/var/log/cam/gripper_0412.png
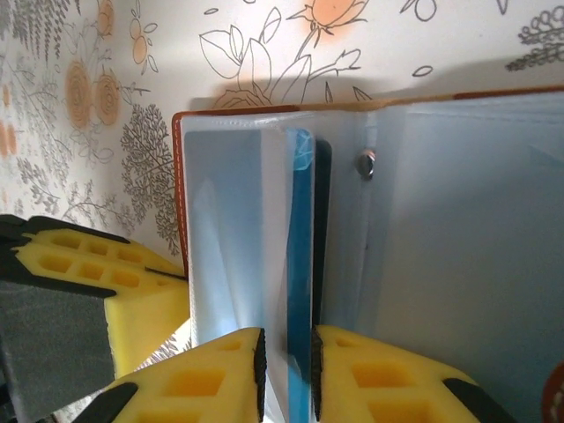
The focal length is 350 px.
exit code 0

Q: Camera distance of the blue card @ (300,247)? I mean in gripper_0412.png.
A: 0.09 meters
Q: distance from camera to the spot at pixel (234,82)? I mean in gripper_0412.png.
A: 0.12 meters
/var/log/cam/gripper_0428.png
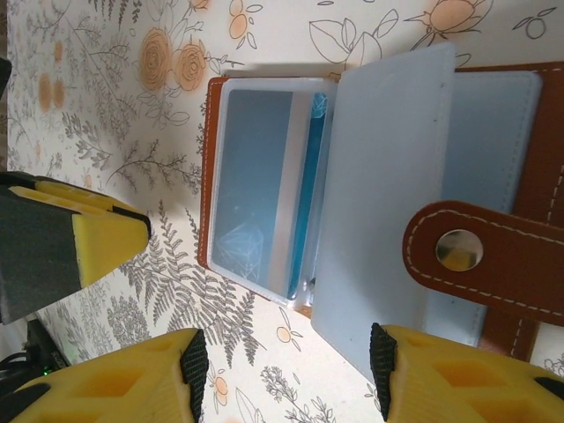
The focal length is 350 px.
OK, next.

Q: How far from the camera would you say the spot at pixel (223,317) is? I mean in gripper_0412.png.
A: 0.12 meters
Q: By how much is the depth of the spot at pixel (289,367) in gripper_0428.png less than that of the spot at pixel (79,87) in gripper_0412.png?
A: 0.04 meters
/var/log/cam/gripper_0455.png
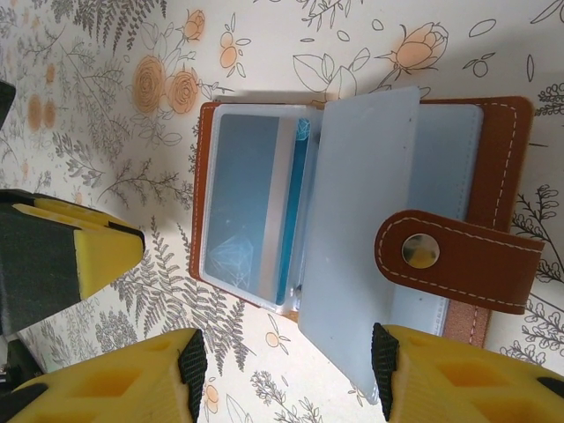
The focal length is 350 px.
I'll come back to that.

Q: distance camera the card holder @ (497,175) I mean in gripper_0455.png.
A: 0.10 meters
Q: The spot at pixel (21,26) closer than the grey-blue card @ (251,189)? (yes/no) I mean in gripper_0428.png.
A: no
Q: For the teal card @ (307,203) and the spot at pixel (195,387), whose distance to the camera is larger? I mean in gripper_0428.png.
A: the teal card @ (307,203)
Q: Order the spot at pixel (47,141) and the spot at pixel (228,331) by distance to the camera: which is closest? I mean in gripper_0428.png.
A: the spot at pixel (228,331)
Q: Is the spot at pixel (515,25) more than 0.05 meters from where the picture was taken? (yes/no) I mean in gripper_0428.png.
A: yes
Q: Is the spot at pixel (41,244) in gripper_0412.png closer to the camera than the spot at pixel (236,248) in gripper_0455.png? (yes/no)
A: yes
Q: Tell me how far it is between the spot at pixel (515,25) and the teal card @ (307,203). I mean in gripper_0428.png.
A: 0.09 meters
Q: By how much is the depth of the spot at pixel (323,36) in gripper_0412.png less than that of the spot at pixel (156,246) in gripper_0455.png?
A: 0.15 meters
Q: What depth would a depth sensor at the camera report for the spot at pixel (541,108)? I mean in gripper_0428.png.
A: 0.09 meters
